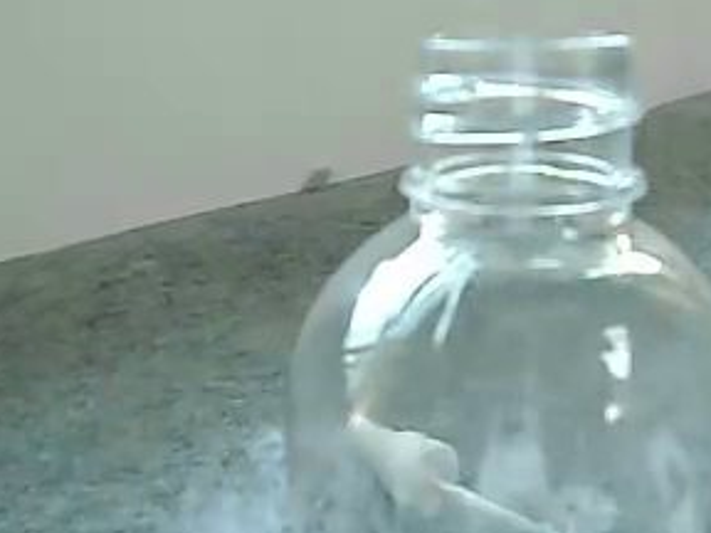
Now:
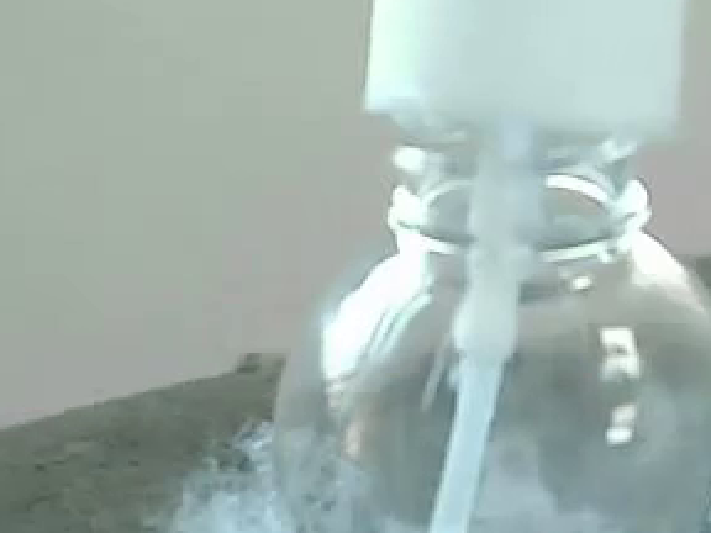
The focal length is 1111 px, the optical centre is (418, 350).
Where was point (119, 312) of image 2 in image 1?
[180, 127]
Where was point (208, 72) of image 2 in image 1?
out of view
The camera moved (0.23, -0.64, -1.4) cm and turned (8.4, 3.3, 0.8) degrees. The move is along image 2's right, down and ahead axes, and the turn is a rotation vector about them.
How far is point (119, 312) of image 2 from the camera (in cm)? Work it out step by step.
Match in image 1: (180, 127)
Lens distortion: small
Corrected for the turn = (180, 127) rotated by (-8.4, -3.3, -0.8) degrees = (115, 295)
Disparity in y = 295 − 312 = -17 px
Pixels from centre = 295 − 350 = -55 px
Depth = (focal length × move down − pixels from centre × move ahead) ÷ disparity = (1111 × (-0.64) − (-55) × (-1.4)) ÷ (-17) = (-711.04 − 77) ÷ (-17) = -788.04 ÷ (-17) = 46.4 cm
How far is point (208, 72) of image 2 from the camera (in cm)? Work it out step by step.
Match in image 1: out of view, so can't triangulate
Depth by eye ≈ 45.8 cm
